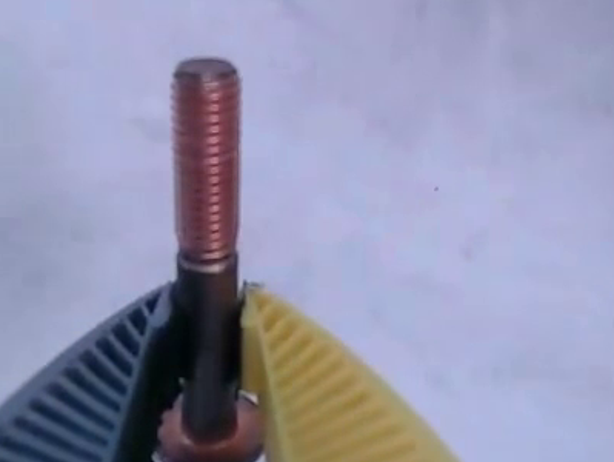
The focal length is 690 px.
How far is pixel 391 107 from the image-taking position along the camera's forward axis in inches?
6.98

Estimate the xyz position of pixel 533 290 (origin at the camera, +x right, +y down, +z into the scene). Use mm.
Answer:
(62, 16, 201)

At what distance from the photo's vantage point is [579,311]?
20.4cm

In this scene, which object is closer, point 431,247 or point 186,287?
point 186,287

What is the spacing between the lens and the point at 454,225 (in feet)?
0.63

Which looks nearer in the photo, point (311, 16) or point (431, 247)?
point (311, 16)

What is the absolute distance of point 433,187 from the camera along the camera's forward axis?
0.614ft

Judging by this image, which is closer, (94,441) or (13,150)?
(94,441)

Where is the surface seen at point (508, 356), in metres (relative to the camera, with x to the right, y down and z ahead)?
(0.058, 0.036, 0.209)

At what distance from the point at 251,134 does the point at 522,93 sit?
0.07m

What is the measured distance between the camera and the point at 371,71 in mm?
173

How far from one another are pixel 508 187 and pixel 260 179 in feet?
0.21

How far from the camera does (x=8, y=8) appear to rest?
0.16m

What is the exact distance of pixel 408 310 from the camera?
0.20 metres

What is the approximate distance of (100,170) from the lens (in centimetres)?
18.1

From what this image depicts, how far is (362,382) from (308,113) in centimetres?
8.8

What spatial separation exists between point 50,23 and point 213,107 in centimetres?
9.0
